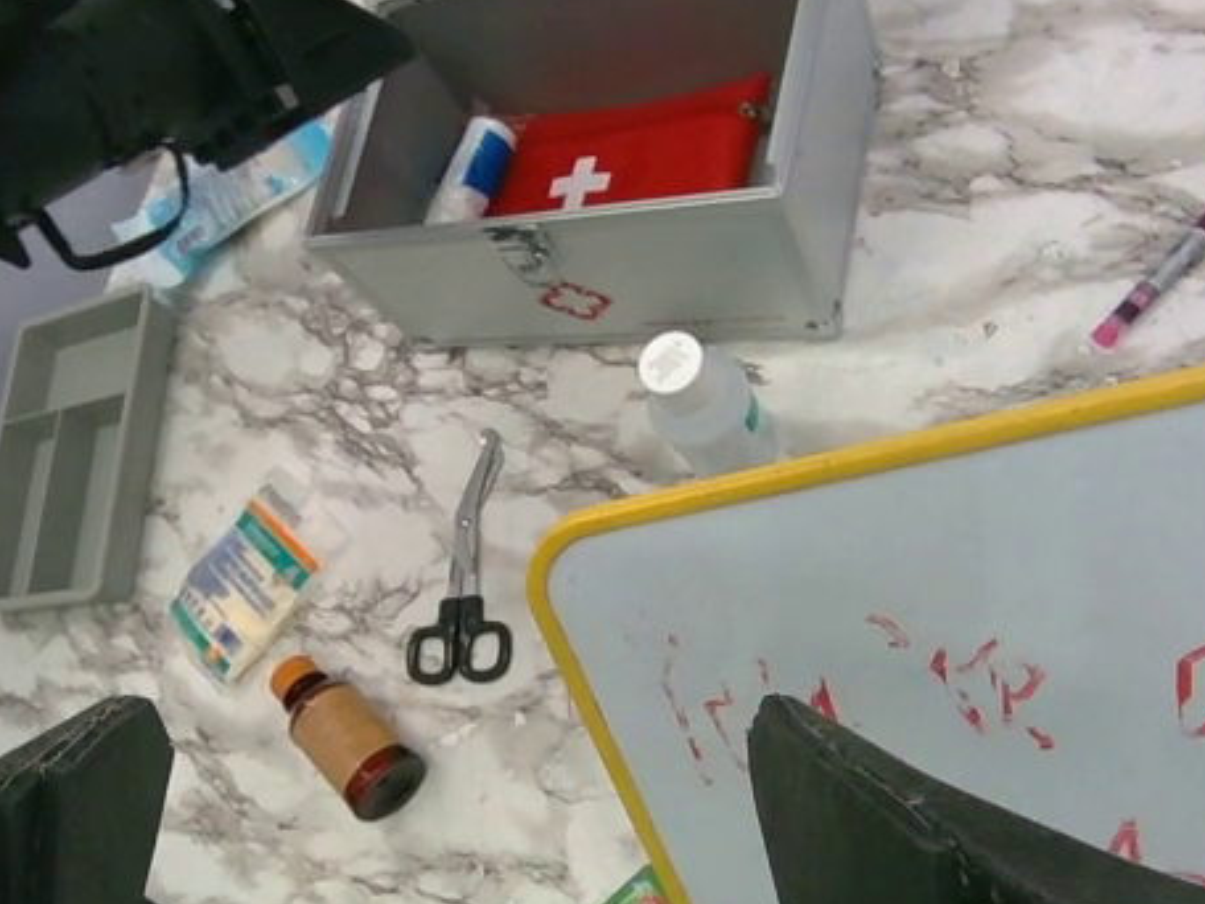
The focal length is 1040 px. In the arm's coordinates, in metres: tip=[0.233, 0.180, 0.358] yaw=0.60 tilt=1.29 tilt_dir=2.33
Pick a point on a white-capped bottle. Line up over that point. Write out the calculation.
White-capped bottle: pixel (704, 408)
Where the gripper would land: (871, 900)
Gap right in the image ≈ -0.026 m
Gap up in the image ≈ 0.197 m
Image right, in the arm's axes = (cos(yaw), sin(yaw)) = (cos(0.60), sin(0.60)) = (0.825, 0.565)
Image up, in the arm's axes = (-sin(yaw), cos(yaw)) = (-0.565, 0.825)
Move = gap right × image right + gap up × image up = -0.026 × (0.825, 0.565) + 0.197 × (-0.565, 0.825) = (-0.133, 0.148) m
Goal = tip + move = (0.233, 0.180) + (-0.133, 0.148) = (0.100, 0.328) m
Distance to move = √((-0.133)² + 0.148²) = 0.199 m
Lined up before moving (within 0.02 m)? 0.199 ≥ 0.02, so no
